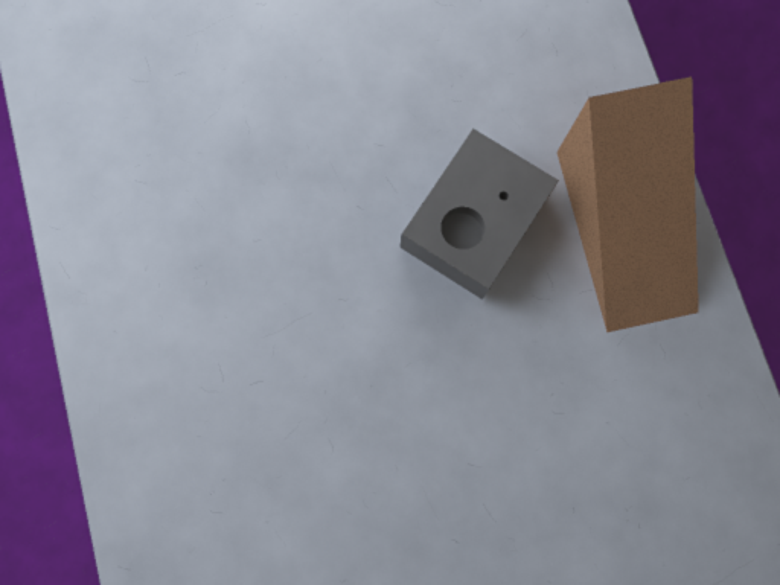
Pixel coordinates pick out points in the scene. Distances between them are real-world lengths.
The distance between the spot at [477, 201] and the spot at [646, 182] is 12 centimetres.
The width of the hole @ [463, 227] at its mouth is 3 centimetres.
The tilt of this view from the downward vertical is 12 degrees.
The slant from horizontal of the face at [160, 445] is 0 degrees.
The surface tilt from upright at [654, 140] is 57 degrees.
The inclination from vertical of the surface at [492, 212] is 90 degrees.
